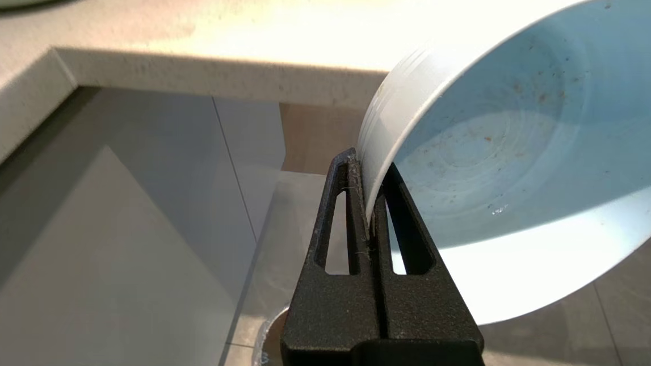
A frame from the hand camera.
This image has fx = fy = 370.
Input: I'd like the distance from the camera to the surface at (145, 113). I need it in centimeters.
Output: It's 44.5 centimeters away.
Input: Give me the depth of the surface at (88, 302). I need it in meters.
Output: The depth is 0.392 meters.
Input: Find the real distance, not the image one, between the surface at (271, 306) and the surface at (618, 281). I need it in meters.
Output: 0.952 meters or so.
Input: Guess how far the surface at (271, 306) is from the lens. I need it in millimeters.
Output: About 971 millimeters from the camera.
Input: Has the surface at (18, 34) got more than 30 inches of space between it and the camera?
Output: no
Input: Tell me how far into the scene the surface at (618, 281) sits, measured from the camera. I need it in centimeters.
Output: Maybe 100.2 centimeters.
